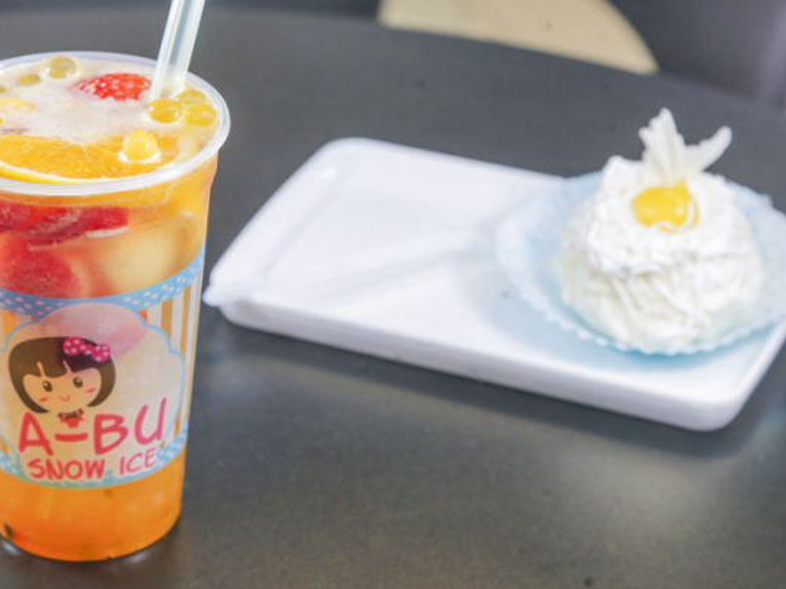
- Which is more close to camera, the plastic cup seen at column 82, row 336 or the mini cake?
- The plastic cup, by the look of it.
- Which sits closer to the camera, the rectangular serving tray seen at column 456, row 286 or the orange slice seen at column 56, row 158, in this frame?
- That's the orange slice.
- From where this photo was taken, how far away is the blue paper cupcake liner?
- It's roughly 0.866 m from the lens.
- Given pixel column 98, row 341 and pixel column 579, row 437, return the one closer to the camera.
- Pretty sure it's pixel column 98, row 341.
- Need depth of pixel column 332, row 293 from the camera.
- Roughly 0.805 m.
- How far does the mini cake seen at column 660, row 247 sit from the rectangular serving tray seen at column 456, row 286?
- Close to 0.090 m.
